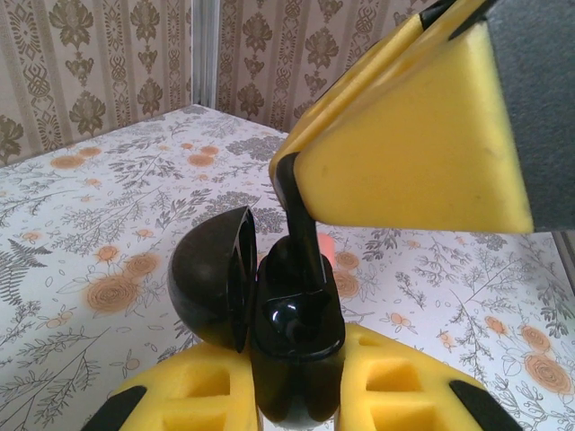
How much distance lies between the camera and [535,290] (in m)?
0.413

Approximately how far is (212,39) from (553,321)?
757mm

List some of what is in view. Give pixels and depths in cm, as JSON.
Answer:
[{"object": "charging case", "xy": [289, 334], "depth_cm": 7.1}]

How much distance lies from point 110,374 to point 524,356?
0.361 meters

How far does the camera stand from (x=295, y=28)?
2.194ft

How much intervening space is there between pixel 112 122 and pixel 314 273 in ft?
2.185

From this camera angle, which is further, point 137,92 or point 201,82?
point 201,82

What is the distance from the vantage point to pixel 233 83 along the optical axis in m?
0.781

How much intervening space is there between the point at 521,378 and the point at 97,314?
372 mm

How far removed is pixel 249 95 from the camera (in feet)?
2.553

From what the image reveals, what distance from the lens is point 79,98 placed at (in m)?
0.553

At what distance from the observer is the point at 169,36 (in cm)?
67.7

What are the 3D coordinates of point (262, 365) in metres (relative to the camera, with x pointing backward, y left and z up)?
(-0.067, 0.005, -0.029)

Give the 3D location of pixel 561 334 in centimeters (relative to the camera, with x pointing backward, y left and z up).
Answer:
(-35.9, -28.1, -12.3)

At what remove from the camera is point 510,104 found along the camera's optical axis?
53mm

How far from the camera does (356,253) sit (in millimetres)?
417

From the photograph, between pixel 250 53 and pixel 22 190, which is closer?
pixel 22 190

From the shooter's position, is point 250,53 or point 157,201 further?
point 250,53
